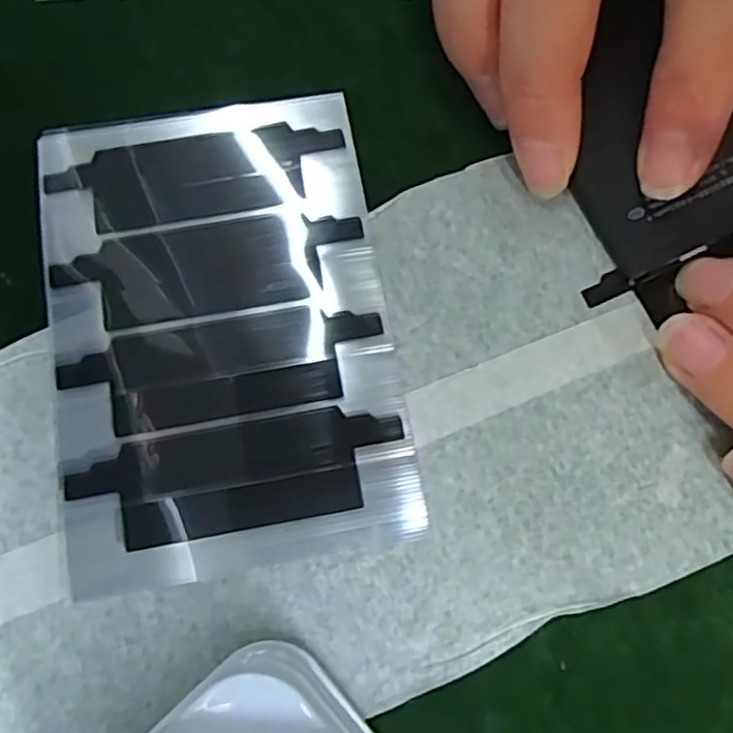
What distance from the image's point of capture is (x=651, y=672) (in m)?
0.125

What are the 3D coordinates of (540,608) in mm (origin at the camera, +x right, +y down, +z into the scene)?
(31, 43, 127)

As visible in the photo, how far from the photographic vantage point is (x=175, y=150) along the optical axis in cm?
14.8

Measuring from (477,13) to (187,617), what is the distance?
4.95 inches

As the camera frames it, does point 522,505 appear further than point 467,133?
No

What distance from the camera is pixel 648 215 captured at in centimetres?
14.2

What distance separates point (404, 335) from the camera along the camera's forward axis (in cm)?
14.1

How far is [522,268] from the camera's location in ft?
0.475

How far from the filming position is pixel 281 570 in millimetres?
129

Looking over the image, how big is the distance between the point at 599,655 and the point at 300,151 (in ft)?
0.374

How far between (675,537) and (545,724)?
41 millimetres

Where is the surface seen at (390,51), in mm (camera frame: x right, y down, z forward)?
(5, -72, 159)

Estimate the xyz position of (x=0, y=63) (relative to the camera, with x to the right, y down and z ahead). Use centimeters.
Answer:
(-8.2, -6.8, 15.5)

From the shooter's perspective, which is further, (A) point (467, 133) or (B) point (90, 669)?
(A) point (467, 133)

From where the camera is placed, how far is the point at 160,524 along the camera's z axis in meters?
0.129

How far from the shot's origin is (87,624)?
0.414 ft

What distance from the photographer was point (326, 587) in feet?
0.422

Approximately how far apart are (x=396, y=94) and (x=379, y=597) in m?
0.106

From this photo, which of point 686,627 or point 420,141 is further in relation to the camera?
point 420,141

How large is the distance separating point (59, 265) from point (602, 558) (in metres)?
0.120
